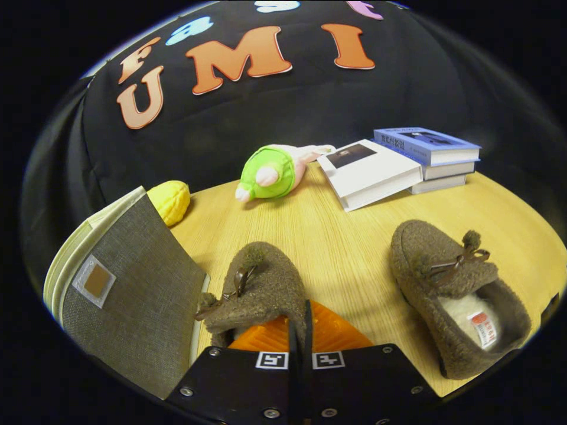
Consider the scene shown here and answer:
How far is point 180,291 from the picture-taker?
18.4 centimetres

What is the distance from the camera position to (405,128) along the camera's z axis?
40.5cm

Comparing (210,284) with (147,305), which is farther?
(210,284)

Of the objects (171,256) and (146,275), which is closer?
(146,275)

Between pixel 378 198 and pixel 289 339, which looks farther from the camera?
pixel 378 198

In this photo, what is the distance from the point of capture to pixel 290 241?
0.29 m

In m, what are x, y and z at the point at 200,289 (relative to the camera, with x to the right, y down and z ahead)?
(-0.115, 0.117, 0.226)

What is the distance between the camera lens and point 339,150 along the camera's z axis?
0.50m

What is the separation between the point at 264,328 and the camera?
0.310ft

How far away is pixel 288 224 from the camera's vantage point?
33.3cm

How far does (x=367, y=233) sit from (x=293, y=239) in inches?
4.37

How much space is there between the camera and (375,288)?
17.4 cm

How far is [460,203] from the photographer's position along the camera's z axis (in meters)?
0.23

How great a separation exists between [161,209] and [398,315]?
0.52 meters

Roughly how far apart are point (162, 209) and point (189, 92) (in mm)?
498

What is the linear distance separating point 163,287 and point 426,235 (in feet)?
0.89

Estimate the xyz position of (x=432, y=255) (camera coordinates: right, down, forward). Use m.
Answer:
(0.118, 0.039, 0.118)

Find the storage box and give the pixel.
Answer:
[136, 295]
